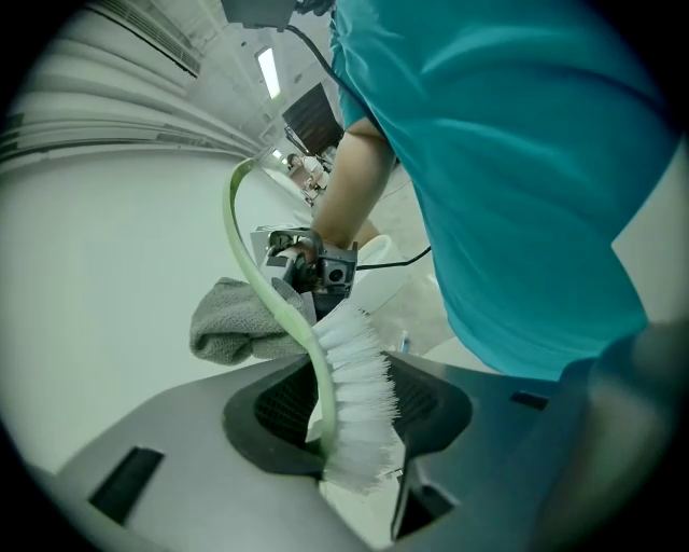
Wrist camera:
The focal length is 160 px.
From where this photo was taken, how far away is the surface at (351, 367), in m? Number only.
0.096
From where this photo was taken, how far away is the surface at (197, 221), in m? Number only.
0.843
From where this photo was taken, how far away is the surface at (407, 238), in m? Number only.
1.820
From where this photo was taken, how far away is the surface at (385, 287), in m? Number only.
1.420
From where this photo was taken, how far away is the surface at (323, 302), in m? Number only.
0.193
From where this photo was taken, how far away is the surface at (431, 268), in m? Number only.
1.379
